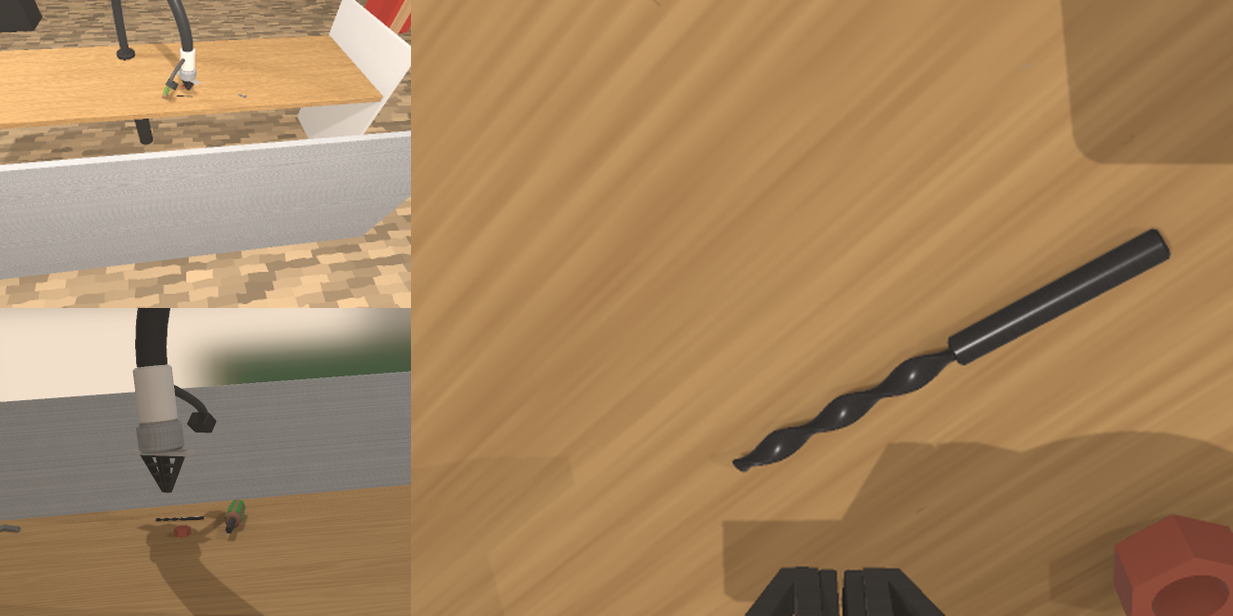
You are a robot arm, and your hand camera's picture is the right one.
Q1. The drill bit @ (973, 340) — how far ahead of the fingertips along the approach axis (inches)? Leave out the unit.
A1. 1.5

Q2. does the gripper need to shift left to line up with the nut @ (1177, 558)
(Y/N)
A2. N

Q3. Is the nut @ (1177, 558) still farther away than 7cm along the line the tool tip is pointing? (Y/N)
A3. N

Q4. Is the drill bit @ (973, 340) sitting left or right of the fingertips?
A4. right

